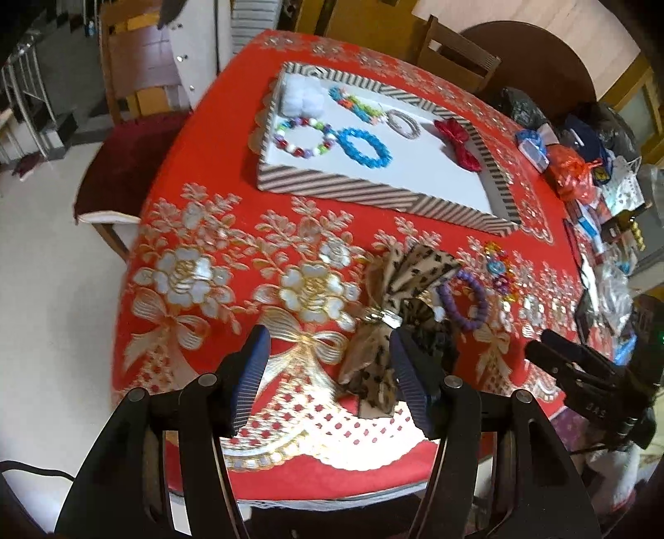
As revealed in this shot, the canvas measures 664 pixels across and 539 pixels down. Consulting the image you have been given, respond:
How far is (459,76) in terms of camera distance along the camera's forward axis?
0.74 m

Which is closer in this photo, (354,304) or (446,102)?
(354,304)

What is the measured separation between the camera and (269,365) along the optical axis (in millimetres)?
169

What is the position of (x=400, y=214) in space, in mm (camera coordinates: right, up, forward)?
(74, 59, 254)

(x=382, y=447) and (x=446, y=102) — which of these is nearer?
(x=382, y=447)

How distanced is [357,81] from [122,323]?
1.338 ft

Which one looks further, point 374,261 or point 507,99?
point 507,99

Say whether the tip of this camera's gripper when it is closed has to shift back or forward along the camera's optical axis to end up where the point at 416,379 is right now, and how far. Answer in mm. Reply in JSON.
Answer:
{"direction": "back", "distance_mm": 49}

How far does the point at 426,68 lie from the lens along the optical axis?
726 mm

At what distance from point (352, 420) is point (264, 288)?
0.12 metres

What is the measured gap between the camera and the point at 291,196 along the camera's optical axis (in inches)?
8.84

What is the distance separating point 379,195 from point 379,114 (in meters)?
0.17

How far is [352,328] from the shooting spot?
0.640 feet

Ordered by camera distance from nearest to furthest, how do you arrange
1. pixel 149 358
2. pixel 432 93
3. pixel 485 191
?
1. pixel 149 358
2. pixel 485 191
3. pixel 432 93

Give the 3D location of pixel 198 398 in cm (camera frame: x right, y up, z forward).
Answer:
(-4.1, -4.0, 6.6)

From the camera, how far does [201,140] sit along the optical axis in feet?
0.73

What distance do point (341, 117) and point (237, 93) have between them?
5.80 inches

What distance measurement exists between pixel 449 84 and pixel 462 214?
1.920ft

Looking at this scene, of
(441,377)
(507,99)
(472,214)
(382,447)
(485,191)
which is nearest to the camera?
(441,377)

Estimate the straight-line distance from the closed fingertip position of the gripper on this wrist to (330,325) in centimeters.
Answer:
6.2

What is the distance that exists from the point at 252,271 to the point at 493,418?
17.8cm

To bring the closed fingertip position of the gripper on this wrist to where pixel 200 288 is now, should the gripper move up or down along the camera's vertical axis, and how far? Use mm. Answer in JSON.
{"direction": "up", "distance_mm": 22}

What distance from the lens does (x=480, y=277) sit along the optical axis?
10.15 inches

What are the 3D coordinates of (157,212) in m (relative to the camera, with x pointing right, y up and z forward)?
(-0.150, 0.051, 0.183)

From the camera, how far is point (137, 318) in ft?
0.49

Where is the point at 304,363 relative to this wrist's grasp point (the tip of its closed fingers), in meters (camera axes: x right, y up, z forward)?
(-0.017, -0.032, 0.045)

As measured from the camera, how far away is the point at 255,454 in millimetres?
140
